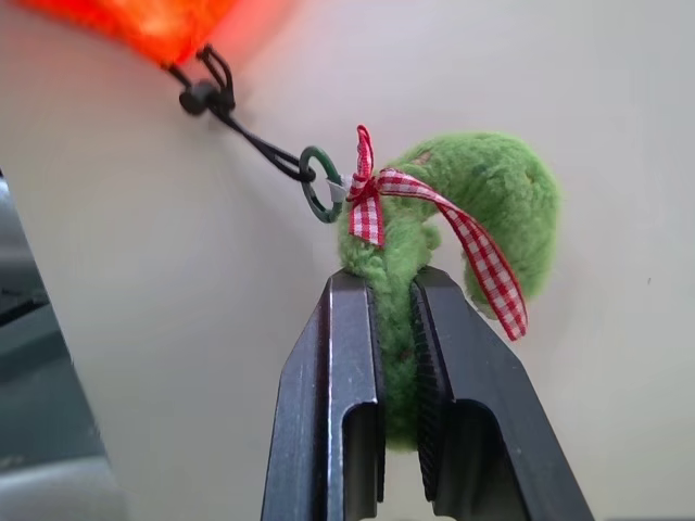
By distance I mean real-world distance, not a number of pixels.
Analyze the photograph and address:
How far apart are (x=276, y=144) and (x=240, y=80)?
0.037m

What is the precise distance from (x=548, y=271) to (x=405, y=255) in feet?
0.130

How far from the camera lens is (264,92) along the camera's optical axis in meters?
0.169

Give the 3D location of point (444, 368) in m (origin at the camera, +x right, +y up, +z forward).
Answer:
(0.015, -0.016, 0.064)

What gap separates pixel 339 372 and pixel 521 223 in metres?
0.058

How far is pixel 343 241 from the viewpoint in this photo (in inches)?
3.61

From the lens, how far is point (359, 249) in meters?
0.088

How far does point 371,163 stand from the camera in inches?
4.02

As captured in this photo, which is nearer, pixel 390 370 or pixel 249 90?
pixel 390 370

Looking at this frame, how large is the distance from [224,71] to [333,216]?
0.330ft

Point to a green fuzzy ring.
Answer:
(510, 201)

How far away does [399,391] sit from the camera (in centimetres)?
7.4

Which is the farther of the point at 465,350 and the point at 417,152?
the point at 417,152

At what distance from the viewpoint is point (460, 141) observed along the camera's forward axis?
0.330 feet

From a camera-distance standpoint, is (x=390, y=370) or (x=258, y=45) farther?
(x=258, y=45)

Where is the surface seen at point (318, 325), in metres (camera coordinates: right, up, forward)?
(-0.004, -0.011, 0.075)

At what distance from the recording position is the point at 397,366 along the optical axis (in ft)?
0.248

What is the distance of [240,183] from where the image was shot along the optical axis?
15.5cm
